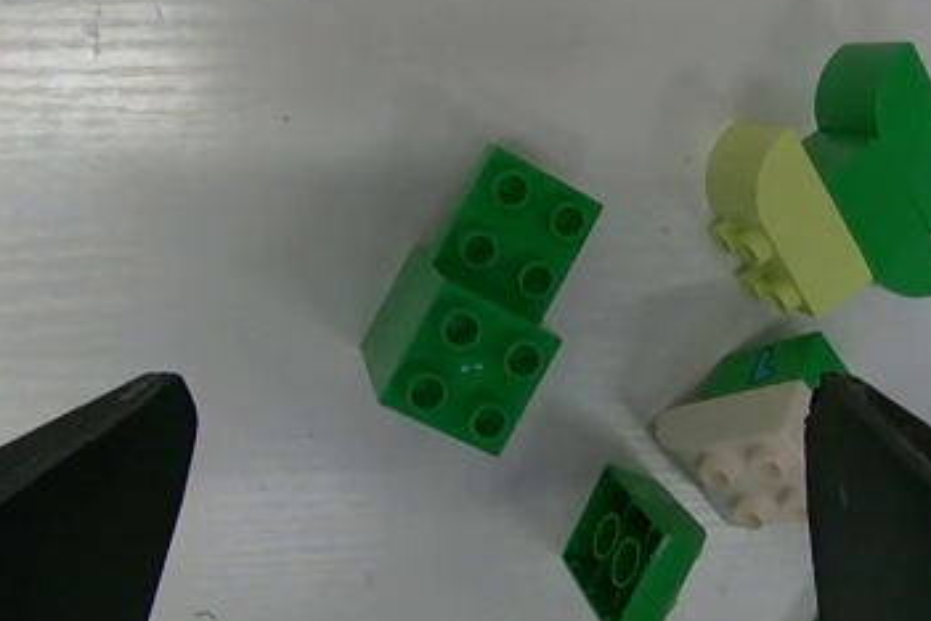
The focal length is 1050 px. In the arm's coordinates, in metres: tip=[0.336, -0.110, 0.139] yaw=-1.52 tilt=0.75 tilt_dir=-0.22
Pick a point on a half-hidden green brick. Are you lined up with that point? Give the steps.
Half-hidden green brick: pixel (454, 359)
Where the gripper would land if lowered straight down: (364, 275)
Offset right in the picture: about 0.014 m
Offset up in the picture: about -0.012 m
Picture right, in the arm's axes = (cos(yaw), sin(yaw)) = (cos(-1.52), sin(-1.52)) = (0.051, -0.999)
Picture up, in the arm's axes = (-sin(yaw), cos(yaw)) = (0.999, 0.051)
Move = offset right * picture right + offset up * picture up = 0.014 * (0.051, -0.999) + (-0.012) * (0.999, 0.051) = (-0.011, -0.015) m
Goal = tip + move = (0.336, -0.110) + (-0.011, -0.015) = (0.325, -0.125) m
Length of the move = sqrt((-0.011)^2 + (-0.015)^2) = 0.019 m
Lined up (within 0.02 m)? 0.019 < 0.02, so yes
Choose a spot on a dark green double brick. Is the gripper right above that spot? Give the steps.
Dark green double brick: pixel (629, 555)
Where the gripper would land if lowered straight down: (364, 275)
Offset right in the picture: about 0.065 m
Offset up in the picture: about -0.072 m
Picture right, in the arm's axes = (cos(yaw), sin(yaw)) = (cos(-1.52), sin(-1.52)) = (0.051, -0.999)
Picture up, in the arm's axes = (-sin(yaw), cos(yaw)) = (0.999, 0.051)
Move = offset right * picture right + offset up * picture up = 0.065 * (0.051, -0.999) + (-0.072) * (0.999, 0.051) = (-0.069, -0.069) m
Goal = tip + move = (0.336, -0.110) + (-0.069, -0.069) = (0.267, -0.179) m
Length of the move = sqrt((-0.069)^2 + (-0.069)^2) = 0.098 m
Lined up (within 0.02 m)? 0.098 >= 0.02, so no
